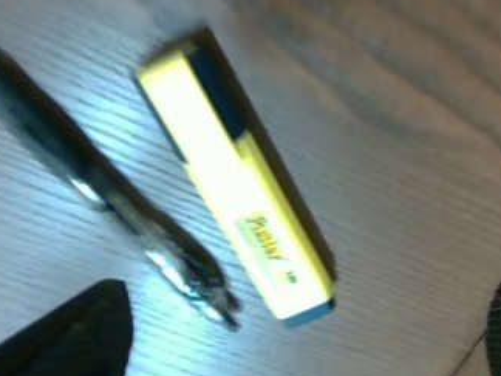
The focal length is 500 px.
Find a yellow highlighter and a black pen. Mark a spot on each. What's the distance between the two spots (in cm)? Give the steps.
Yellow highlighter: pixel (200, 107), depth ≈ 15.6 cm
Black pen: pixel (11, 93), depth ≈ 15.7 cm
Gap across the image ≈ 6.0 cm
Depth gap = 15.7 − 15.6 = 0.1 cm
Straight-line distance = √(gap across the image² + depth gap²) = √(6.0² + 0.1²) = 6.0 cm
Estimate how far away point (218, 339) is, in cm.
21.3
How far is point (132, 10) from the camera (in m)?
0.157
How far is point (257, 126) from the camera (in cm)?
17.7
